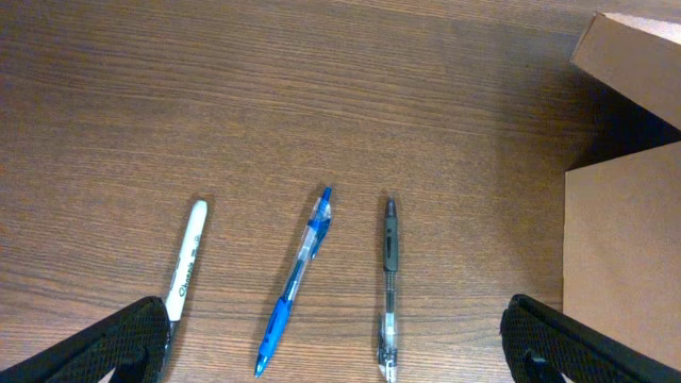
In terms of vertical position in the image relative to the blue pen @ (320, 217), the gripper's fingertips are further down.
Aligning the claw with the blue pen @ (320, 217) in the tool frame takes 1.5 centimetres to the left and 6.0 centimetres down.
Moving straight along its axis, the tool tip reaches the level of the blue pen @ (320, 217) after 15.6 centimetres.
